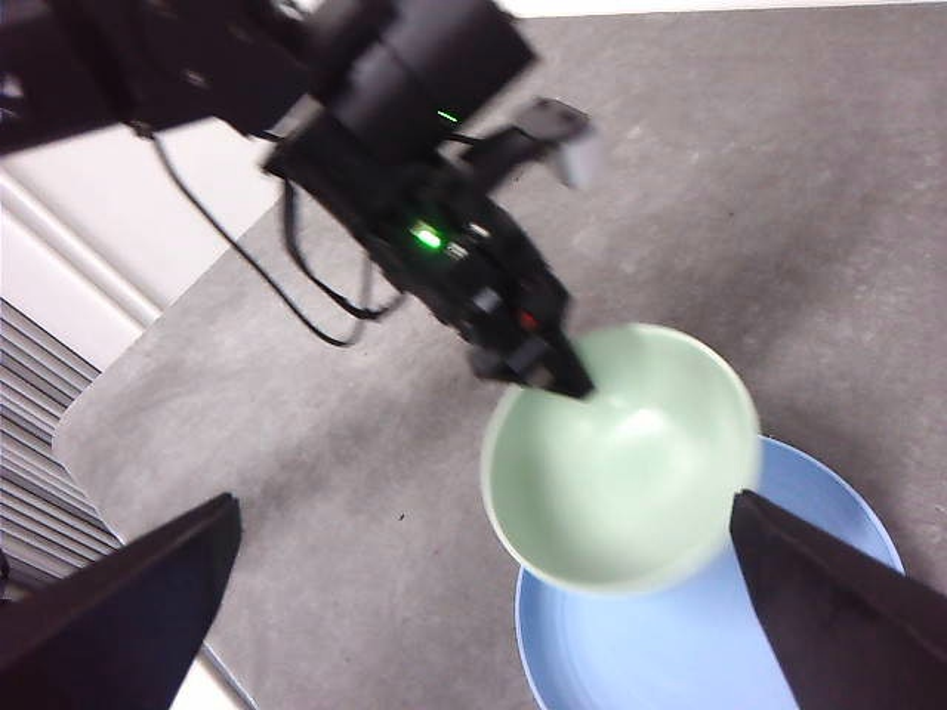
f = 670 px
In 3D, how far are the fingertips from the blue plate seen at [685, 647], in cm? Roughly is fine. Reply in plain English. Estimated at 29 centimeters.
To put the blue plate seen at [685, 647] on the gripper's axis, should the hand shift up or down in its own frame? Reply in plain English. Move down.
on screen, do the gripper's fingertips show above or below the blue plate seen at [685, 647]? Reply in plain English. The gripper's fingertips appear above the blue plate seen at [685, 647] in the image.
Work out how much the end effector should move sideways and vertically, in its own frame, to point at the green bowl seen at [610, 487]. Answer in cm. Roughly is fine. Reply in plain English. Go 6 centimeters to the right and 12 centimeters down.
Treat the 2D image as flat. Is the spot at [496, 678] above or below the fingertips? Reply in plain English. In the 2D image, the spot at [496, 678] is below the fingertips.
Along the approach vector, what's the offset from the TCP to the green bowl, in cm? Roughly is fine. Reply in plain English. Around 19 centimeters forward.
